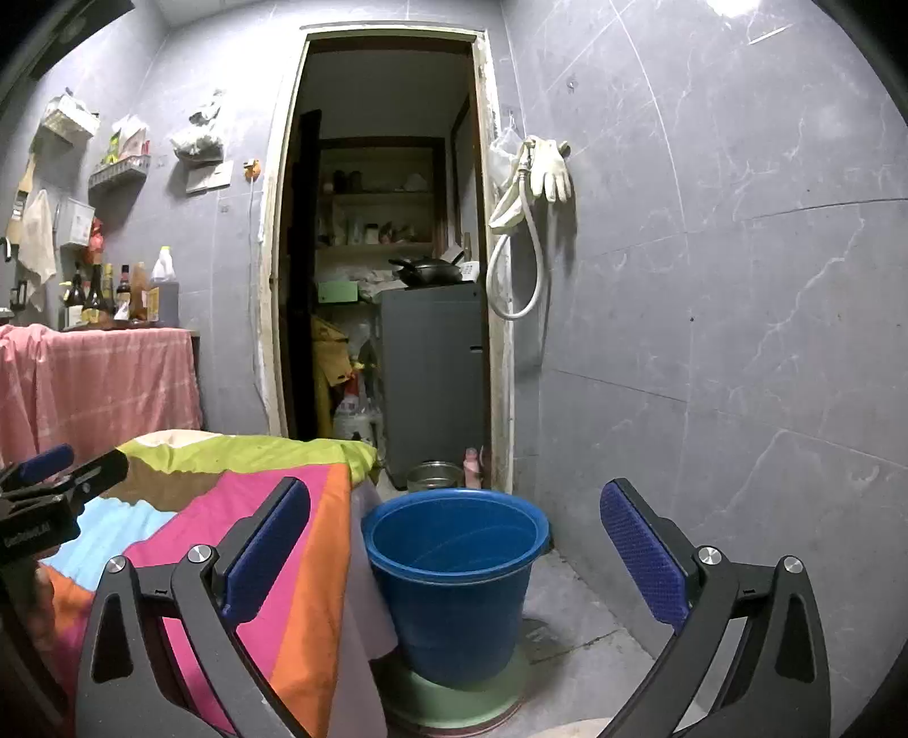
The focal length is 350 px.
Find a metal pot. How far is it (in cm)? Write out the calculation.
Location: (434, 476)
Edge pixels: (407, 478), (463, 472)
Size in pixels = √((463 − 407)² + (478 − 472)²) = 56 px
Real size ≈ 22.5 cm
Distance = focal length × real size ÷ size in pixels = 350 × 22.5 ÷ 56 = 140.6 cm
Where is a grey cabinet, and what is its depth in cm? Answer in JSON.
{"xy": [434, 381], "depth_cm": 141.5}
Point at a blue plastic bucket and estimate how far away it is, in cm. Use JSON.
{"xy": [454, 574], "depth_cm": 34.6}
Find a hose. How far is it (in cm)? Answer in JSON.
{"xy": [530, 219], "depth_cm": 87.2}
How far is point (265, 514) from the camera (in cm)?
8.5
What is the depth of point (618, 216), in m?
0.63
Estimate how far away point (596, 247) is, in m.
0.73
